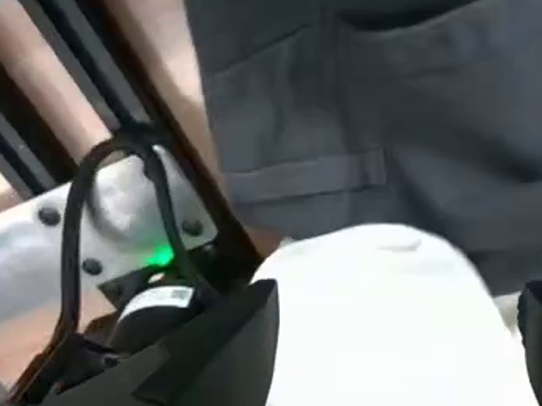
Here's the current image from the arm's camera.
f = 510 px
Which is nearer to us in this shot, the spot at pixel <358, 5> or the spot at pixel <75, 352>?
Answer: the spot at pixel <75, 352>
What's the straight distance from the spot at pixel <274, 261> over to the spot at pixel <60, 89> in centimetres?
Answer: approx. 12.1 centimeters
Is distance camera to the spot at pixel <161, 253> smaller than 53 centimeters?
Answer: yes
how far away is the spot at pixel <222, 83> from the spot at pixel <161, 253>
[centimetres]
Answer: approx. 8.6 centimeters
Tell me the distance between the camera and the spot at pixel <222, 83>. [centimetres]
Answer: approx. 22.2 centimeters
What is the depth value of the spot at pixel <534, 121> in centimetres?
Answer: approx. 20.6 centimeters
